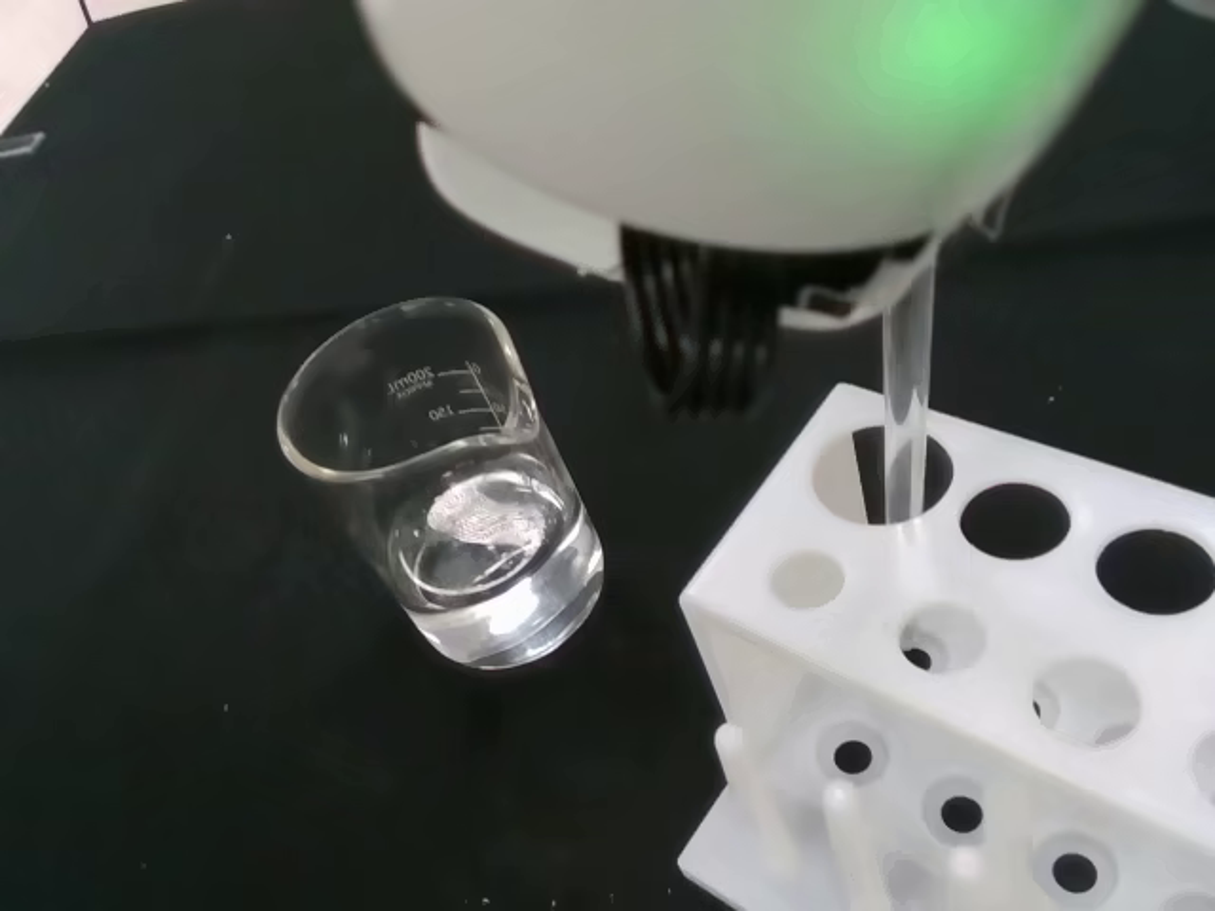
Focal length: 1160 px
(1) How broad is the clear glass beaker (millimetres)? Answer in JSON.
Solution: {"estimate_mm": 62}
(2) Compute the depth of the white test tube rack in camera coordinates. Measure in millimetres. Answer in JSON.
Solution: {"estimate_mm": 218}
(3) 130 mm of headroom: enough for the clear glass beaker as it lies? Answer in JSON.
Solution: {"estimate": true}
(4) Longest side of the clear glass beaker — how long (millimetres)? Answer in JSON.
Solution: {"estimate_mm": 115}
